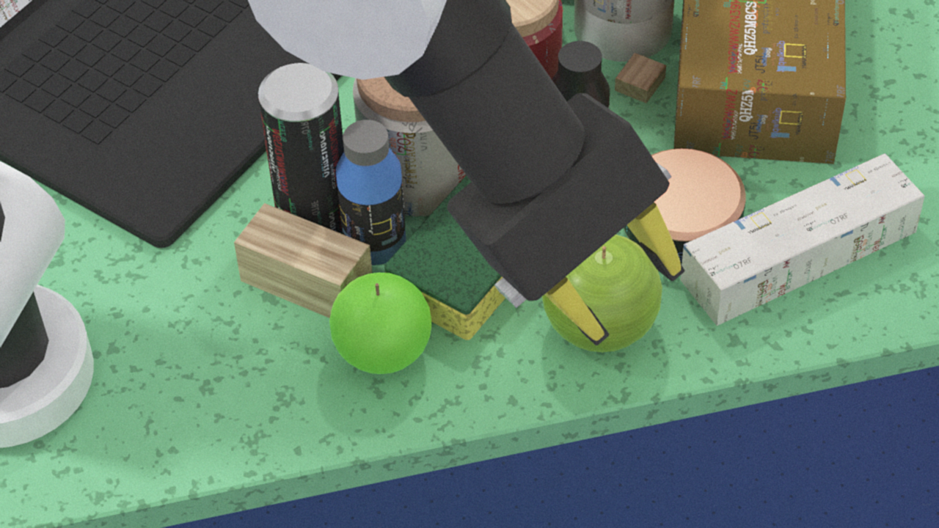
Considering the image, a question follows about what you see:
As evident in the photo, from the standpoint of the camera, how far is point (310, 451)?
128.3cm

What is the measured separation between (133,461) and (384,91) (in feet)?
0.974

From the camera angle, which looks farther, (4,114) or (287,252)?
(4,114)

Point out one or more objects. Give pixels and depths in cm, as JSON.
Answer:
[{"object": "box", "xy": [800, 238], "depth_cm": 133.5}, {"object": "can", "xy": [303, 141], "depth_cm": 130.7}]

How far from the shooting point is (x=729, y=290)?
131.5 centimetres

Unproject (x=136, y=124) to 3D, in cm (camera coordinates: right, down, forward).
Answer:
(-24.5, -10.3, 145.4)

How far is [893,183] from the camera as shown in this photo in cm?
136.5

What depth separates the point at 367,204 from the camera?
1.330 meters

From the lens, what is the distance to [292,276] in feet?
4.380

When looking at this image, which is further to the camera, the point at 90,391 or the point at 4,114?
the point at 4,114

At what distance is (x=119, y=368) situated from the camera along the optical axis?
4.359 ft

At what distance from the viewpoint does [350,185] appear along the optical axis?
1322mm

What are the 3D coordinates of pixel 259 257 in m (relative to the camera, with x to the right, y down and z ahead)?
(-0.143, -0.005, 1.338)

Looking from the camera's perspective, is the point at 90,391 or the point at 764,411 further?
the point at 764,411

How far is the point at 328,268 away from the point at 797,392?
0.328m

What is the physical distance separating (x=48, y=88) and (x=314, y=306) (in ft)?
0.962

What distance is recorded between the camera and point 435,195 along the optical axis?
1386 millimetres

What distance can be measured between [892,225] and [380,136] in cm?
36.0
